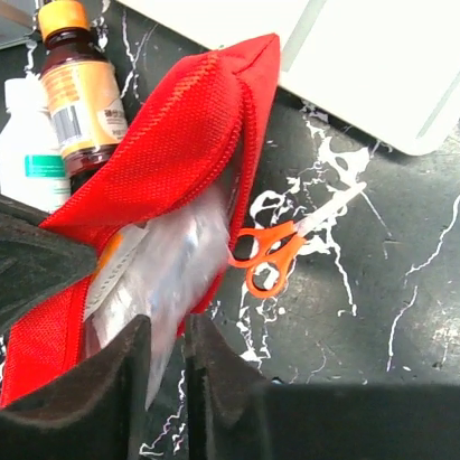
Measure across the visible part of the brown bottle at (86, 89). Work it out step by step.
Real size: about 4.0 cm
Endpoints: (48, 99), (116, 82)
Size in pixels = sqrt((116 - 48)^2 + (99 - 82)^2) = 70 px
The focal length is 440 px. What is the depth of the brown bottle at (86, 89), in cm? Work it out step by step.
Distance from the camera = focal length * real size / size in pixels = 440 * 4.0 / 70 = 25.1 cm
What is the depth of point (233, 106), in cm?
11.8
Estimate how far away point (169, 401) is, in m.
0.318
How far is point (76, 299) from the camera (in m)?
0.176
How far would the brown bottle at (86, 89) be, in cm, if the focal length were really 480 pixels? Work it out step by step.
Distance from the camera = focal length * real size / size in pixels = 480 * 4.0 / 70 = 27.4 cm
